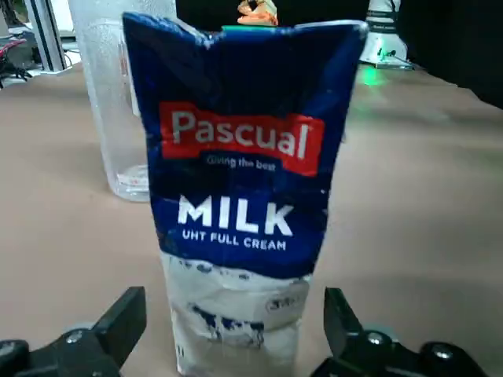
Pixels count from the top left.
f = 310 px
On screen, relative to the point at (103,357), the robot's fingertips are higher.
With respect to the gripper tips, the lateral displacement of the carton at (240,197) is 4 mm to the right.
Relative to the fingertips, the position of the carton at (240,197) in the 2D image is higher.
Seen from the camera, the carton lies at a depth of 113 mm.
